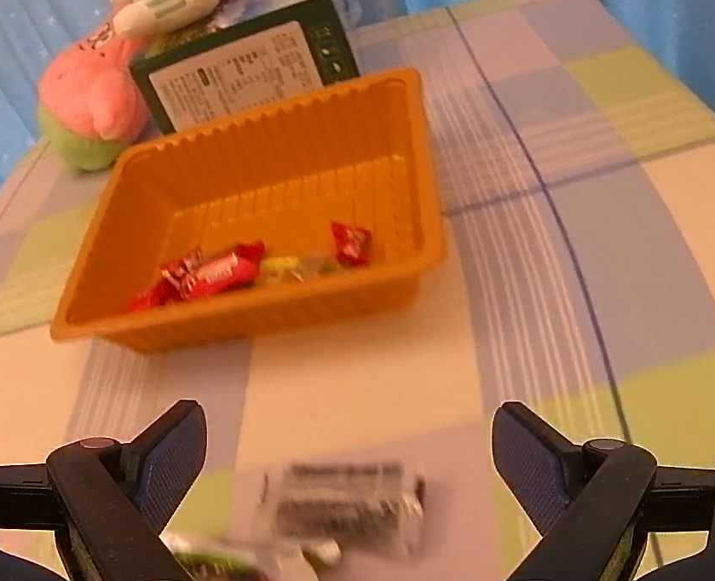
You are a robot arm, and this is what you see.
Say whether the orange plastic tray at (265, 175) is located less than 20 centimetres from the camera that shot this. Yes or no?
No.

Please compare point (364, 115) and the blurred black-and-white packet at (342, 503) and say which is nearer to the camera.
The blurred black-and-white packet at (342, 503).

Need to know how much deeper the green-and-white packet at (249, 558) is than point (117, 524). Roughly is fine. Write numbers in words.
Twenty-two centimetres.

